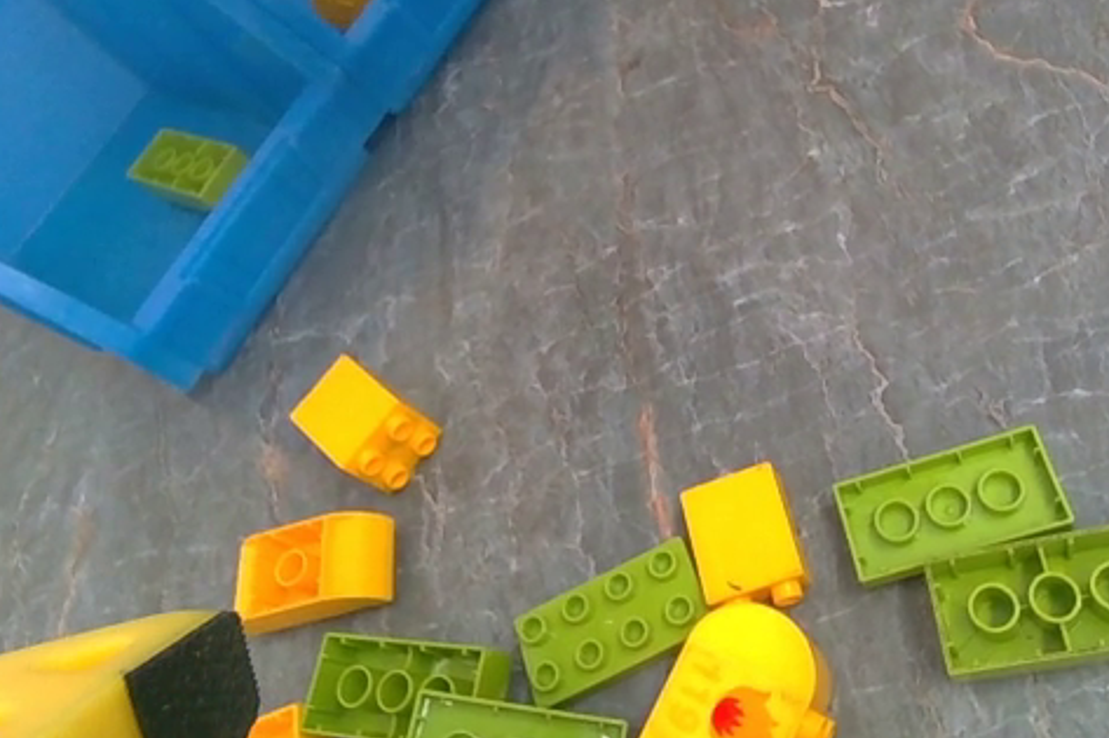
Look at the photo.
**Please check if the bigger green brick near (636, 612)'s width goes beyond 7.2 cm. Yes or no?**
No.

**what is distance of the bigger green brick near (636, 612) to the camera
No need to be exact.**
Around 29 cm.

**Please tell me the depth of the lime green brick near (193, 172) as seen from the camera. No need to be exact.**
Around 46 cm.

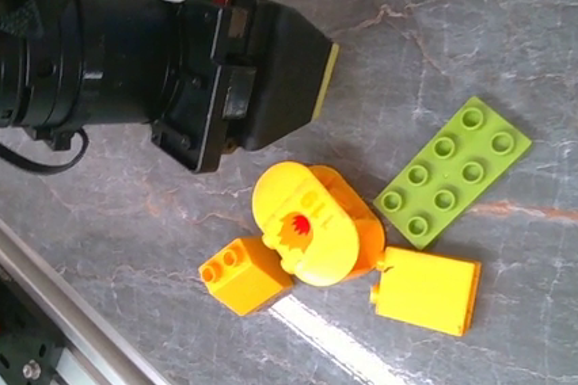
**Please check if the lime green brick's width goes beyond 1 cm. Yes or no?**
Yes.

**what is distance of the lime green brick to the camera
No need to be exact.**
Around 22 cm.

